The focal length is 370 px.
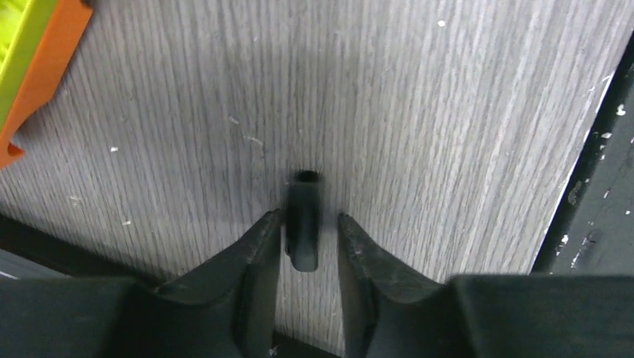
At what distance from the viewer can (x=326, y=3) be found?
11.3cm

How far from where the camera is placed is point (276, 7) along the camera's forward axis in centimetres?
11.4

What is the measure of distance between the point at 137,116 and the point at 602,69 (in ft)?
0.519

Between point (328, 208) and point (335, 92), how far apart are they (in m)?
0.047

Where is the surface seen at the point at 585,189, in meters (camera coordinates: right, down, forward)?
(0.101, 0.004, 0.139)

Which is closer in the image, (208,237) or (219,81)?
(219,81)

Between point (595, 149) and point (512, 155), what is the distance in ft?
0.096

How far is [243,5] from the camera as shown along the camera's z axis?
0.374 ft

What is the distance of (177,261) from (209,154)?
0.058 metres

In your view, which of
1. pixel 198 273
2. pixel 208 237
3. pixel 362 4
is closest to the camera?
pixel 198 273

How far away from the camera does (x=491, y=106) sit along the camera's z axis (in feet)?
0.411

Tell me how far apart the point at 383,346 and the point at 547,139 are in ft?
0.360

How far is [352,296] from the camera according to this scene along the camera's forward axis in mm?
85

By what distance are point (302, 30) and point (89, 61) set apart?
2.92 inches

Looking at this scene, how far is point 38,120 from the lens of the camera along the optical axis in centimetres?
13.6

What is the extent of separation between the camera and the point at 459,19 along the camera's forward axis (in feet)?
0.371

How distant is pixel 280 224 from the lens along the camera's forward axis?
136 millimetres

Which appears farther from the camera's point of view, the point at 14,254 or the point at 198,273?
the point at 14,254

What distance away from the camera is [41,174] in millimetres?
147

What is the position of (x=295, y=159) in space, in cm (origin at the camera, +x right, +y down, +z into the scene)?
(-0.8, -0.7, 13.8)

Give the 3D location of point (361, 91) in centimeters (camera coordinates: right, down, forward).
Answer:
(1.5, -3.0, 12.5)

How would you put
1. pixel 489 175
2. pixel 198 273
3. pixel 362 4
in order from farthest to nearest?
pixel 489 175 > pixel 362 4 > pixel 198 273

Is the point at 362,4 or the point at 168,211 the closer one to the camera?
the point at 362,4
